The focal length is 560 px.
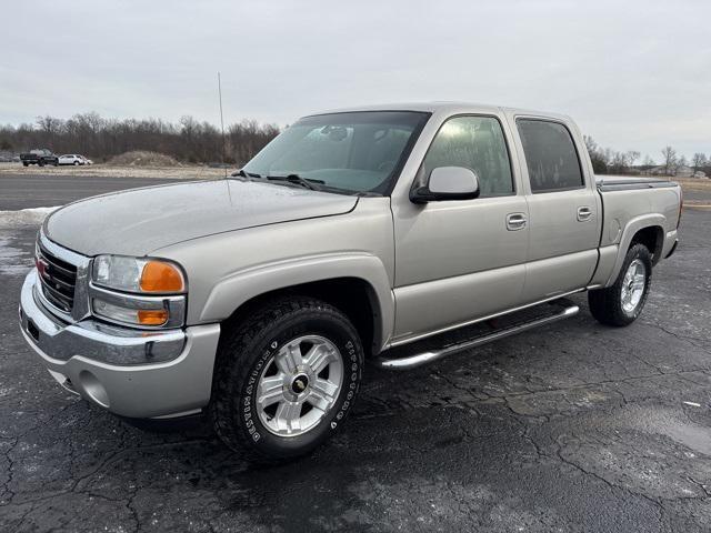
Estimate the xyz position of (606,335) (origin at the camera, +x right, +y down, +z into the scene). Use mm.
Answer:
(2282, 633, 5086)

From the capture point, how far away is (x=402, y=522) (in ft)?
8.08

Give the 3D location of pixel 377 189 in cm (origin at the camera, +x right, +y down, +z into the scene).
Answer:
(12, -44, 322)

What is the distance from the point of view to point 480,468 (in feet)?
9.53

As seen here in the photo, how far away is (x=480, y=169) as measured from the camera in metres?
3.73

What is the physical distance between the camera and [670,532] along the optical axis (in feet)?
7.98

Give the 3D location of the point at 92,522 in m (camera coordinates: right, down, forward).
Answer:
(-1.13, 1.10, 2.40)

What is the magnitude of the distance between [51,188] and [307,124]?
803 inches

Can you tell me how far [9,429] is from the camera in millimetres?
3148

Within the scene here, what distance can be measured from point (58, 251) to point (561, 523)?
2.67 meters

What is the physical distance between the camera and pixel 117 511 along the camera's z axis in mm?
2480

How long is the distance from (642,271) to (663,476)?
2996 millimetres

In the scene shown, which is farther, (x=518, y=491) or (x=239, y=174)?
(x=239, y=174)

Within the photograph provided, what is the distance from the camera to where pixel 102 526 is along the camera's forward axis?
2.38 m

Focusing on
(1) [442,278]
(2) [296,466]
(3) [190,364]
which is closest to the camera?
(3) [190,364]

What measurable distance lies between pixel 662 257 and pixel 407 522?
14.6 feet

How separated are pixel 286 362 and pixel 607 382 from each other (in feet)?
8.36

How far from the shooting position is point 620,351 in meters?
4.71

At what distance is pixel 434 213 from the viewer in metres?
3.29

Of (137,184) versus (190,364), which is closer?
(190,364)

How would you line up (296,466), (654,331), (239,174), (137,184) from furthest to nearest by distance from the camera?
(137,184) → (654,331) → (239,174) → (296,466)

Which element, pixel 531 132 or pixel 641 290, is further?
pixel 641 290

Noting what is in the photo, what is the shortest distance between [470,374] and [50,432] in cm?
275
